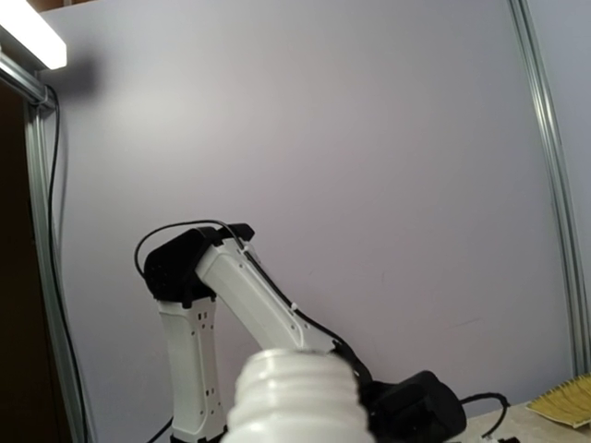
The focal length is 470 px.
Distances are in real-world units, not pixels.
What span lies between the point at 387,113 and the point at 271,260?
36.3 centimetres

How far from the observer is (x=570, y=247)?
0.903 m

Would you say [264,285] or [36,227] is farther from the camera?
[36,227]

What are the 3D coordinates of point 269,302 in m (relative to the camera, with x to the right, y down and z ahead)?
(-0.023, 0.086, 0.497)

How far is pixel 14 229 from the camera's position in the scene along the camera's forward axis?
48.77 inches

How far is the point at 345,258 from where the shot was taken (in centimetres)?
87.7

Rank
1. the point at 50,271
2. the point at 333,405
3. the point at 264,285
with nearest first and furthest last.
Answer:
the point at 333,405, the point at 264,285, the point at 50,271

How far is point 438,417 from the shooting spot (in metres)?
0.396

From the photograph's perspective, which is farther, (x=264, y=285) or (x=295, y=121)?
(x=295, y=121)

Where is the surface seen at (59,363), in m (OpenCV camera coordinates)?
(-0.424, 0.259, 0.792)

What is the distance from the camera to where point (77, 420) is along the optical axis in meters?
0.791

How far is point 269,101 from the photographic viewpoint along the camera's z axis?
87.7 centimetres

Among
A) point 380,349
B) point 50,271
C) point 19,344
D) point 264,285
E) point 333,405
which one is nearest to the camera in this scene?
point 333,405

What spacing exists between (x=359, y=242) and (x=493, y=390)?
0.423 m

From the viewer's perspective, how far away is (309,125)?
88.3 cm

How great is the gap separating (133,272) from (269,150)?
1.108 feet

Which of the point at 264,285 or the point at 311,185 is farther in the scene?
the point at 311,185

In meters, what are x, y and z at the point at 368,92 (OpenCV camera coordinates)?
(0.152, -0.252, 0.897)

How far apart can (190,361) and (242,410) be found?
517mm

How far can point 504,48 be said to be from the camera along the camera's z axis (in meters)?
0.933

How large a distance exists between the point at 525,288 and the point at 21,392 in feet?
4.440

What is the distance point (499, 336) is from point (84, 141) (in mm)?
903

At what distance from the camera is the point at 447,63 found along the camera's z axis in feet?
3.008
